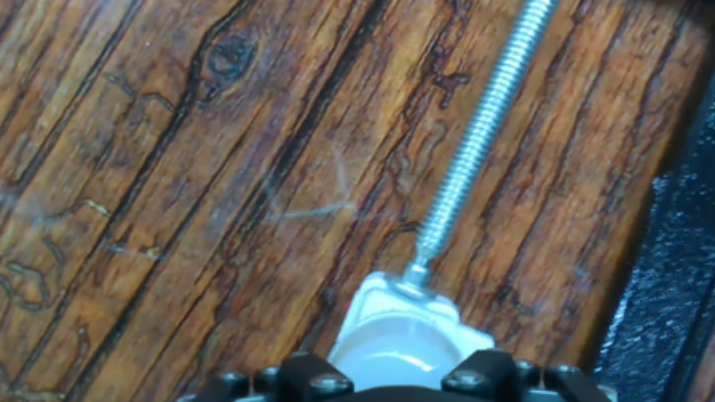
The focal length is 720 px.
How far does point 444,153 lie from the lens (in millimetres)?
329

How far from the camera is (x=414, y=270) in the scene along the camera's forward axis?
0.312 meters

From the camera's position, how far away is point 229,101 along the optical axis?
1.103 feet

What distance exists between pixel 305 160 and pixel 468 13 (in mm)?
101

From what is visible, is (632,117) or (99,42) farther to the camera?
(99,42)

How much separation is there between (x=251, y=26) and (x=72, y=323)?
6.25 inches

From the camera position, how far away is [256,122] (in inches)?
13.22

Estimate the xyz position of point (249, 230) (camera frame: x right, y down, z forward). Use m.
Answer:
(-0.049, 0.013, 0.338)

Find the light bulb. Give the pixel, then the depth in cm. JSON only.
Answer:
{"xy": [406, 359], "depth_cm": 21.3}

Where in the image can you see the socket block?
[372,313]

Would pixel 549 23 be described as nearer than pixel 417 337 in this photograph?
No

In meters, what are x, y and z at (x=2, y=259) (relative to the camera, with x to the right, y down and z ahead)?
(-0.162, 0.026, 0.348)

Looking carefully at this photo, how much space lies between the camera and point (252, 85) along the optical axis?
33.5 centimetres

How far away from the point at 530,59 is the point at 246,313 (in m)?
0.172

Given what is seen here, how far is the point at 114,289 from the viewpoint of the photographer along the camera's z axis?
1.128 ft

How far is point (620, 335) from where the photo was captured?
31.0 cm

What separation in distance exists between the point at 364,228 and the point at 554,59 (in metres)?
0.117

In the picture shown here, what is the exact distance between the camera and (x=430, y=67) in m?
0.328

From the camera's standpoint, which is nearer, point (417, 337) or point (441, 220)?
point (417, 337)
